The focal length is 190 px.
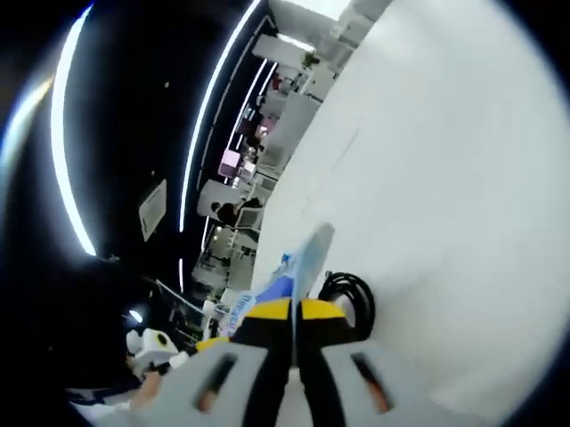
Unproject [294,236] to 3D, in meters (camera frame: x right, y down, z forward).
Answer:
(0.003, 0.056, 0.521)

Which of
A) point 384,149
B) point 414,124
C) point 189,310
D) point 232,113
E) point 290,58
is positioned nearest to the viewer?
point 414,124

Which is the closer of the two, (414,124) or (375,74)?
(414,124)

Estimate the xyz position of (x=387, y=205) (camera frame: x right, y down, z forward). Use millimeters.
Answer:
(125, -15, 225)

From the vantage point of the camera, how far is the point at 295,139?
4.306 feet

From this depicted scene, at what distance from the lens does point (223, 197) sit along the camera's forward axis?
5.343 m

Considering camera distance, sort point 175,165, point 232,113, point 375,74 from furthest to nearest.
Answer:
1. point 232,113
2. point 175,165
3. point 375,74

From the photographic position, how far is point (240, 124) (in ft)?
9.891

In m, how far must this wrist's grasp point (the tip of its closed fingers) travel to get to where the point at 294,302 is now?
0.025

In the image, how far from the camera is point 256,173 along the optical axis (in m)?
3.688

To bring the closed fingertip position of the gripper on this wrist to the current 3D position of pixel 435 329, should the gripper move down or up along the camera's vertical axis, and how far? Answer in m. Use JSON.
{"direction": "down", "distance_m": 0.041}

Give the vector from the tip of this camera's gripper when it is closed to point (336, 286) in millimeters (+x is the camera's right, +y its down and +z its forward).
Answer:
(48, 41, 113)

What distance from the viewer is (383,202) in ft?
0.771

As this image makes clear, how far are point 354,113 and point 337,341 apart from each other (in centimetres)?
50.8

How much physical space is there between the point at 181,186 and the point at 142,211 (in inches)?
72.96

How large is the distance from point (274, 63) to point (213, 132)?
2.796m

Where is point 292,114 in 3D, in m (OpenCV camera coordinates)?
(-0.005, -0.729, 1.195)

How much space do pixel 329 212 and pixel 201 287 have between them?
19.284 feet

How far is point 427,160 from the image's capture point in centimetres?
17.5

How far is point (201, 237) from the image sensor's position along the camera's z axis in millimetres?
5341

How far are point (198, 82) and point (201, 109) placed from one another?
2.178 feet

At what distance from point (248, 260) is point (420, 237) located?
5.017m

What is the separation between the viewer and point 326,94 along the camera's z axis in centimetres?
244.7

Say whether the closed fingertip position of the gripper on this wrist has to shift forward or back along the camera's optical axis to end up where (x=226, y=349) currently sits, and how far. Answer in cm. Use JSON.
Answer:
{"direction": "back", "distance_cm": 7.2}

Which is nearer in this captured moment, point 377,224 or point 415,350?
point 415,350

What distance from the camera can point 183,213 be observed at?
4.584 m

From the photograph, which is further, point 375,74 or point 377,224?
point 375,74
